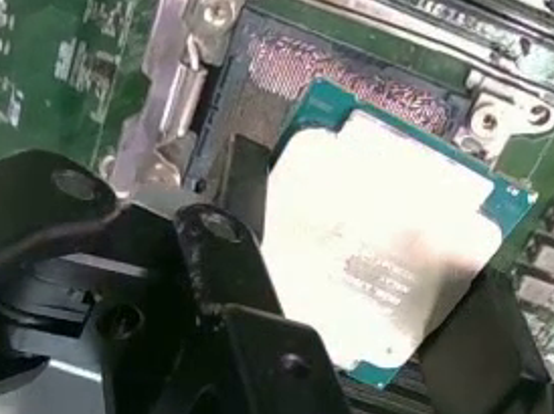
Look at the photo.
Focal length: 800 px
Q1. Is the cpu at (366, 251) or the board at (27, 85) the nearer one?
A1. The cpu, it seems.

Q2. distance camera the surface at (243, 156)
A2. About 0.140 metres from the camera.

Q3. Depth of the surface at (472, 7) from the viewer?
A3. Roughly 0.188 metres from the viewpoint.

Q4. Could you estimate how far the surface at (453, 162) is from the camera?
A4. That's 0.137 metres.

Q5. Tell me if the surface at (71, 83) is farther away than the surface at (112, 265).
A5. yes

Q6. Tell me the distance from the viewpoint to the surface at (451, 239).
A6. It's 0.142 metres away.

